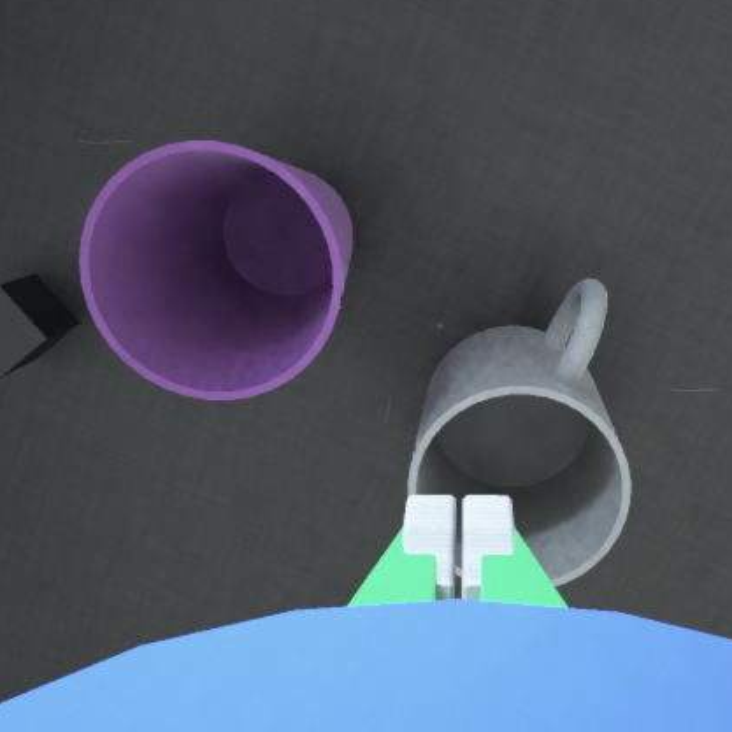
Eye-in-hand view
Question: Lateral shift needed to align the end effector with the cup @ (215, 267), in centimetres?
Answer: left: 10.6

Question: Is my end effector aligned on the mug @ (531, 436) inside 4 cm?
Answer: No

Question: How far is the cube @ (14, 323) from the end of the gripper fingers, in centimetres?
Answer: 29.0

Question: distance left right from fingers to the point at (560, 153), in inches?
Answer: right: 1.7

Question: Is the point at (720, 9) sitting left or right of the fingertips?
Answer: right

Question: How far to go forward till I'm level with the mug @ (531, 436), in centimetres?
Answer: 23.4

